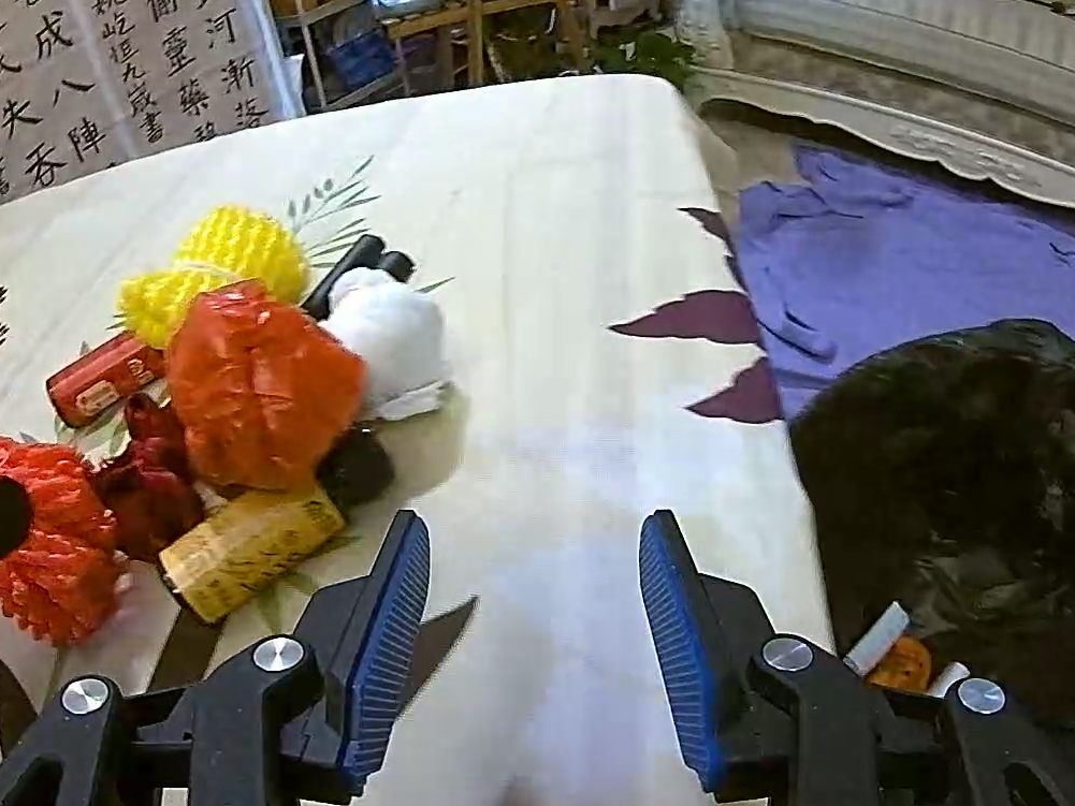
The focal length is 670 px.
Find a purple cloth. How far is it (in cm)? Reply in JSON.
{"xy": [909, 253], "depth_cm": 118.9}
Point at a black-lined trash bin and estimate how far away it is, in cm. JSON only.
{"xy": [1040, 512], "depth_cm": 28.1}
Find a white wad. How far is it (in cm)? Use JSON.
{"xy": [388, 328], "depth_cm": 18.8}
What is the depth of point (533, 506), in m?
0.17
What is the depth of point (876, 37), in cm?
122.7
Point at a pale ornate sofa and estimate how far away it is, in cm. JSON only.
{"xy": [963, 17], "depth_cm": 108.9}
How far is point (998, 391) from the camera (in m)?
0.28
